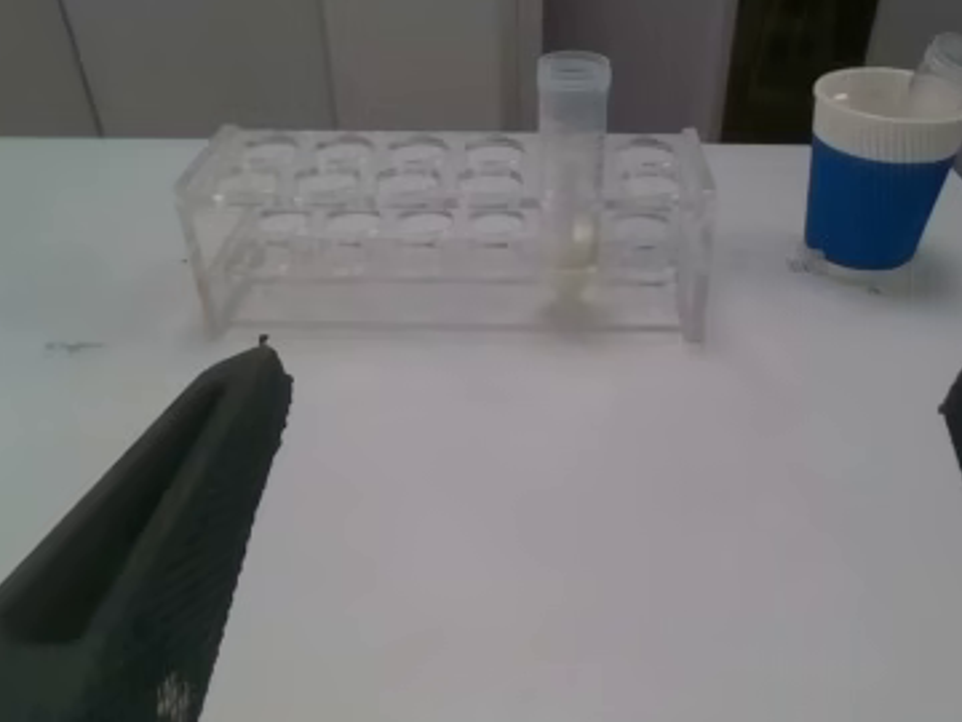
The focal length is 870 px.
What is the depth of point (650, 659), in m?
0.275
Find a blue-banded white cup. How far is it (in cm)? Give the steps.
Location: (885, 151)
Opposite edges: (830, 264), (908, 70)
Span in pixels = √((908 − 830)² + (264 − 70)²) = 209 px
Actual span ≈ 10.4 cm
Depth = focal length × actual span ÷ span in pixels = 870 × 10.4 ÷ 209 = 43.3 cm
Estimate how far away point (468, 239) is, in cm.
39.4
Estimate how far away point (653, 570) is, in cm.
30.3
